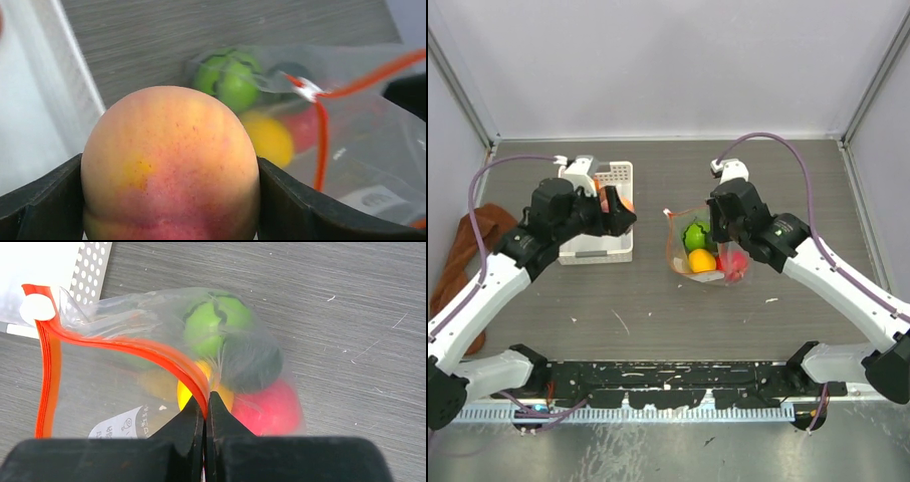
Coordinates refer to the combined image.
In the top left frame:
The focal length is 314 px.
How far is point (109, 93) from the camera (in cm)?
38.0
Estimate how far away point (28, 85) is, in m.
0.345
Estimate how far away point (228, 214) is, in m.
0.109
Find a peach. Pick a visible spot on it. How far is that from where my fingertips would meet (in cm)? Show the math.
Where the fingertips would meet: pixel (168, 162), depth ≈ 14.9 cm
Peach: pixel (169, 157), depth ≈ 10.7 cm
Ahead = object depth − fingertip depth = 10.7 − 14.9 = -4.2 cm
Right of the fingertips ≈ 0.1 cm
Down from the fingertips ≈ -0.6 cm
Straight-line distance = √(ahead² + right² + down²) = √((-4.2)² + 0.1² + (-0.6)²) = 4.2 cm
